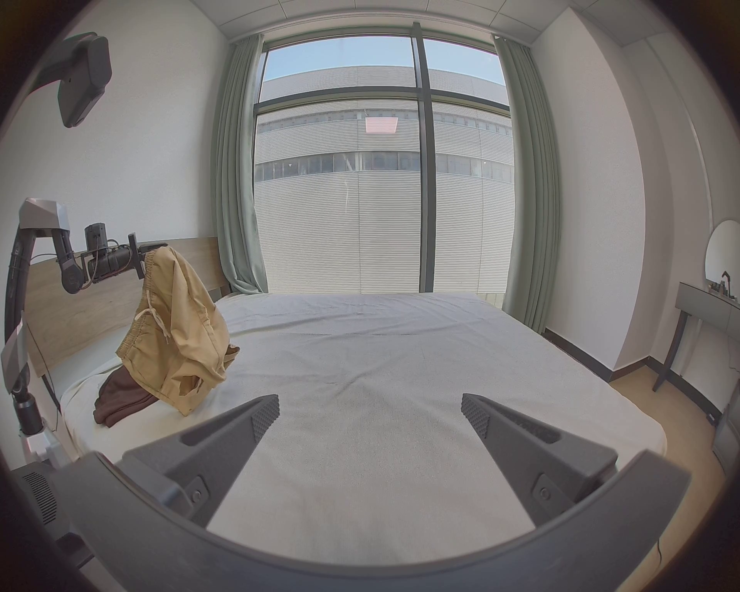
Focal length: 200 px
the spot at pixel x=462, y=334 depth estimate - 2.6 ft
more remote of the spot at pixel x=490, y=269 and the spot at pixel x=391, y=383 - The spot at pixel x=490, y=269
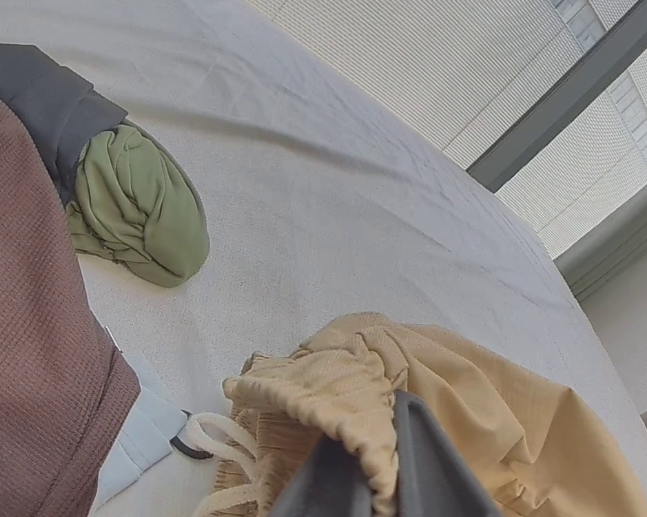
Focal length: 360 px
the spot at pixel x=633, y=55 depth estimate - 3.1 ft
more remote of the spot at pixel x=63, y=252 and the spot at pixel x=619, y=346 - The spot at pixel x=619, y=346
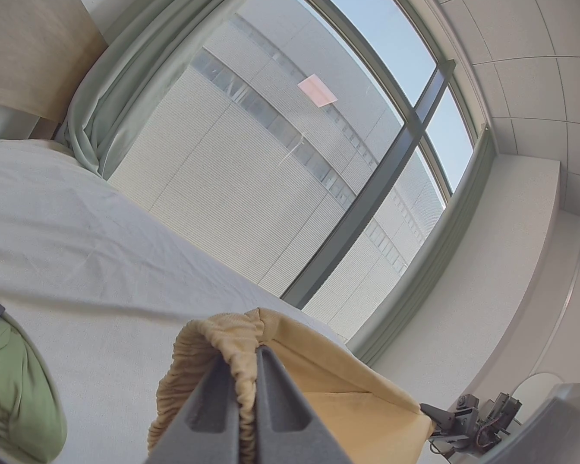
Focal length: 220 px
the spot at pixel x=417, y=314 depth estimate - 6.2 ft
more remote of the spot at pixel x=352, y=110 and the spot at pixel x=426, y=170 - The spot at pixel x=426, y=170
